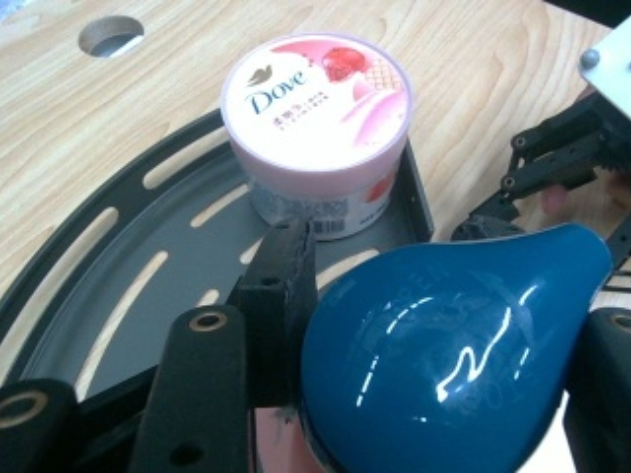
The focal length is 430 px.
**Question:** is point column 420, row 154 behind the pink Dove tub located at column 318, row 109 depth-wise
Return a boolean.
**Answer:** true

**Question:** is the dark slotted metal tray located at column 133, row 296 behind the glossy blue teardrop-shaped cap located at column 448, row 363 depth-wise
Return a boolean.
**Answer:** true

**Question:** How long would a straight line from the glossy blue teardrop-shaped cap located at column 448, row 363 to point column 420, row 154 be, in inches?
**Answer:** about 9.3 in

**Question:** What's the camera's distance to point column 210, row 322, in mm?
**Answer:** about 77 mm

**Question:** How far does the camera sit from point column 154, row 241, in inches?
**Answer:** about 10.3 in

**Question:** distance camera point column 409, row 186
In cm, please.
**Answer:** about 24.3 cm

